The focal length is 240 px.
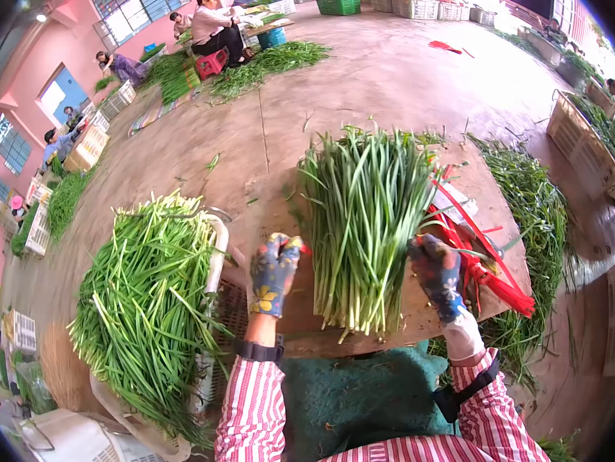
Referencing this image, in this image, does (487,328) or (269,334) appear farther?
(487,328)

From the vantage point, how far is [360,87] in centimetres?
125.1

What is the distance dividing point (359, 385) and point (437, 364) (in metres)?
0.171

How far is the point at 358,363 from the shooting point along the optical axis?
33.4cm

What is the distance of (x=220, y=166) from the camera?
112.5 cm

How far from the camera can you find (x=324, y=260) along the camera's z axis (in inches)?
15.63

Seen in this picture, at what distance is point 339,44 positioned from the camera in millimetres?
1670

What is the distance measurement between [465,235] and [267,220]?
423 mm

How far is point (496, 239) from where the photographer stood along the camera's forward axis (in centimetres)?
39.7

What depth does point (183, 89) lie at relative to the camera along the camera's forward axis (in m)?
1.598

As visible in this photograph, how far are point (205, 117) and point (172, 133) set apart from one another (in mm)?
285

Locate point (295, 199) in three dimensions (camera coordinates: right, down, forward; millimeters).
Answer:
(-25, -69, 517)

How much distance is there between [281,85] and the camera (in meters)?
1.403

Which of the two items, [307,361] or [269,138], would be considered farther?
[269,138]

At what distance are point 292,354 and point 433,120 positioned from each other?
1.267 metres

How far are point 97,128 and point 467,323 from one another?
9.745 feet

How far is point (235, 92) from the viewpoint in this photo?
4.910 feet

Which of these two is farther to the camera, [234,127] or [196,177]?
[234,127]

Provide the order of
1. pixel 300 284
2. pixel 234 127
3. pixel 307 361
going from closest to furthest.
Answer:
pixel 307 361, pixel 300 284, pixel 234 127

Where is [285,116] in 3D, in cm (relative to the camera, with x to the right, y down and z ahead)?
(-12.5, -65.3, 123.3)

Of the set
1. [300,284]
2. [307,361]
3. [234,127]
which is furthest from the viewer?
[234,127]

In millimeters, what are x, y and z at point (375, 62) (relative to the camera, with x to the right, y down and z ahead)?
(517, -1277, 1406)

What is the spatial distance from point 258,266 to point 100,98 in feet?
11.514
